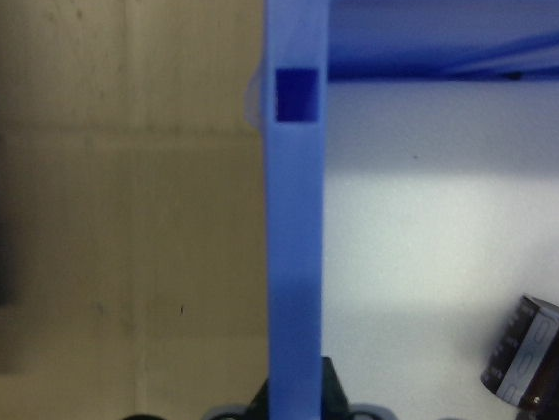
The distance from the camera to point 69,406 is 0.352 metres.
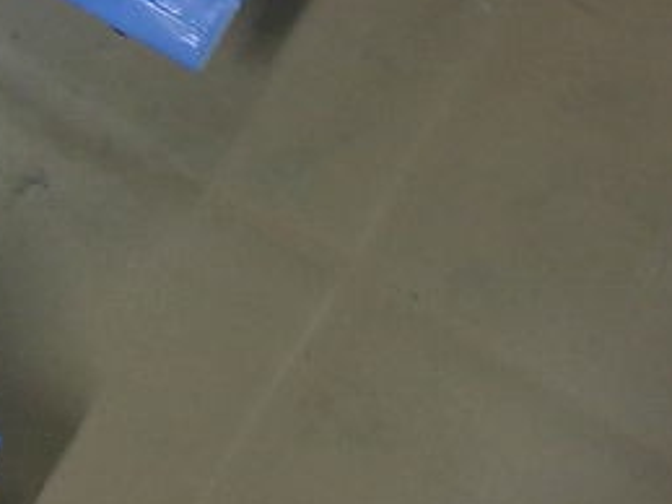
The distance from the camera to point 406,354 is 0.441 metres.
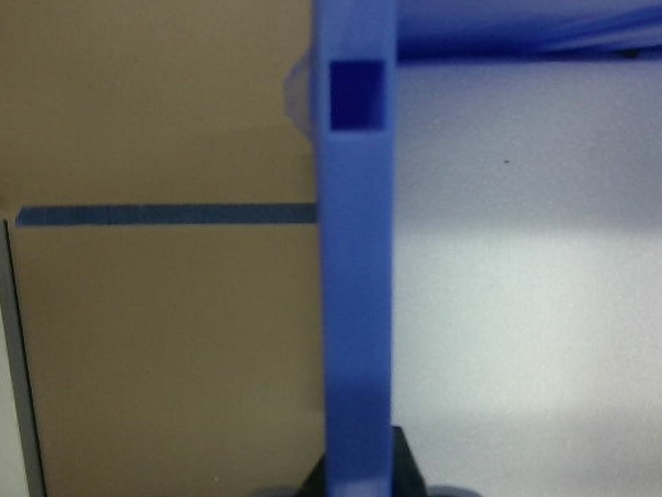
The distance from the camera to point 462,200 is 0.242 metres.
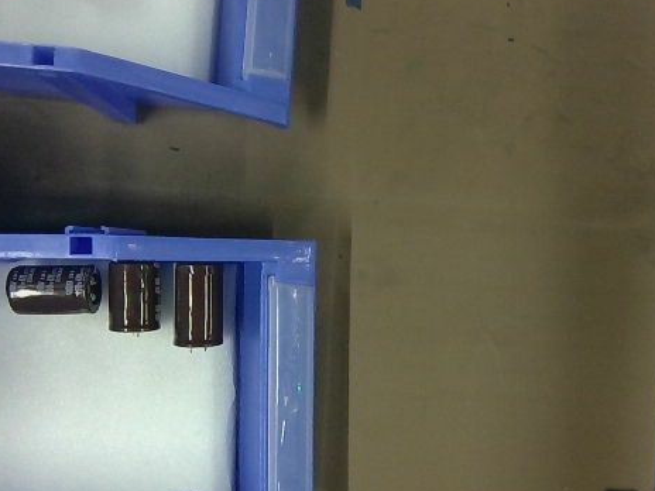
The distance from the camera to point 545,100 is 0.446 metres.
